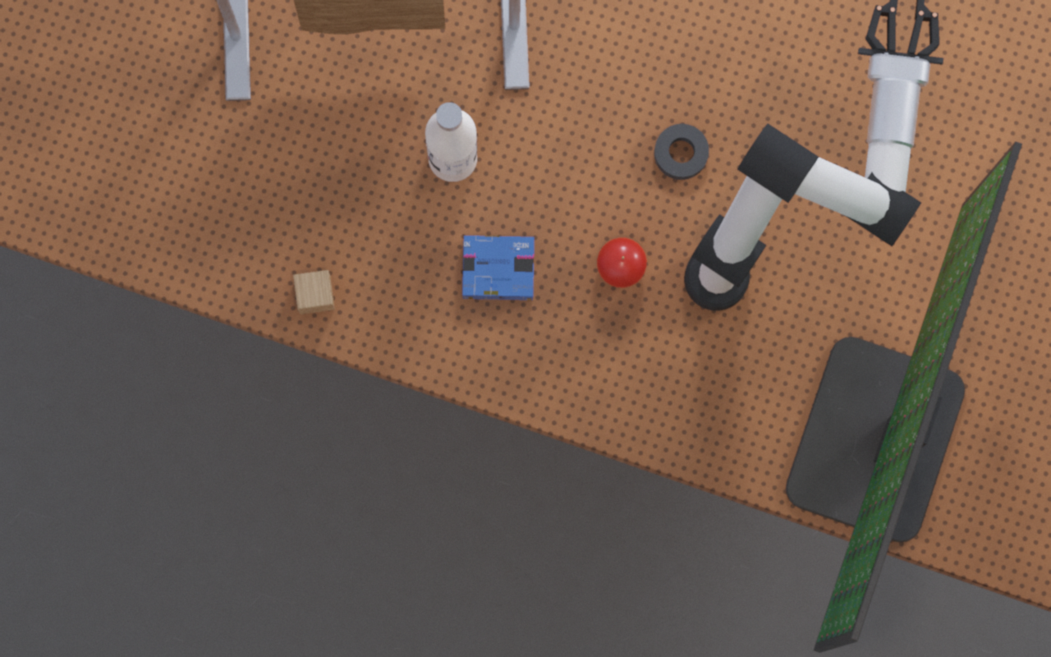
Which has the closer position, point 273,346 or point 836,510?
point 836,510

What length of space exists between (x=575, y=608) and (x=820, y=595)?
363 mm

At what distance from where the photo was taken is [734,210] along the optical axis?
303.4cm

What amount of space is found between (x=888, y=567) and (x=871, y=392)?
79.6 cm

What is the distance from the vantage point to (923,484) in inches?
131.07

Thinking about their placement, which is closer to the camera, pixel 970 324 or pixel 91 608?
pixel 970 324

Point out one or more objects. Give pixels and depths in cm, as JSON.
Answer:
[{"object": "box", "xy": [497, 268], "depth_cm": 334.7}, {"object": "bottle", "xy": [452, 143], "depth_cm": 322.6}]

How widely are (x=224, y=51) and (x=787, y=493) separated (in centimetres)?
87.7

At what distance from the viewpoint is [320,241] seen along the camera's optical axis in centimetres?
337.8

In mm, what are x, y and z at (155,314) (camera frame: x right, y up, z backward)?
(-553, 21, -4131)

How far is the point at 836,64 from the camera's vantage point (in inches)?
134.51

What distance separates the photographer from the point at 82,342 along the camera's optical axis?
412.4 centimetres

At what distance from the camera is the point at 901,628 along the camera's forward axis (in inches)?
160.24

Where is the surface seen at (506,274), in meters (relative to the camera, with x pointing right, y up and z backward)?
(-0.023, 0.065, -3.346)

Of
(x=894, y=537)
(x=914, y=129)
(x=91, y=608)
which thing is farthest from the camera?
(x=91, y=608)

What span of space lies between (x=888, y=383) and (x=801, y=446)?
13.1 centimetres

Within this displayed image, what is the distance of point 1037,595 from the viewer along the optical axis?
3320mm

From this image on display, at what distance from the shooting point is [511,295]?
334.2cm
